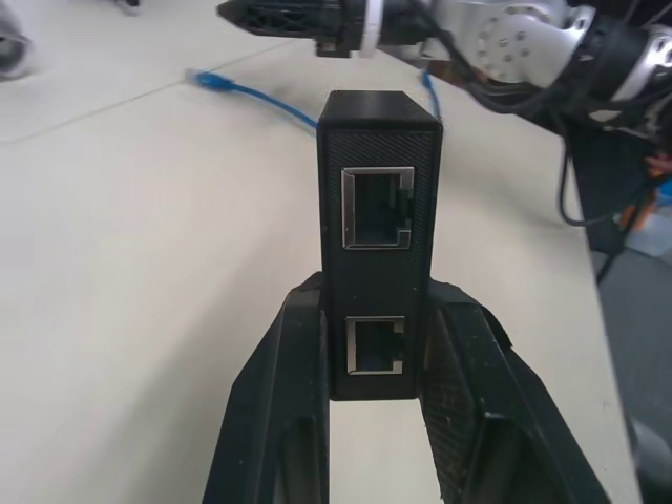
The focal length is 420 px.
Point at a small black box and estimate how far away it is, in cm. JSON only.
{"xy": [379, 141], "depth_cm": 7.1}
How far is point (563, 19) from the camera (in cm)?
26.9
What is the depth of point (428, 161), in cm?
7.2
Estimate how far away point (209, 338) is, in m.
0.195
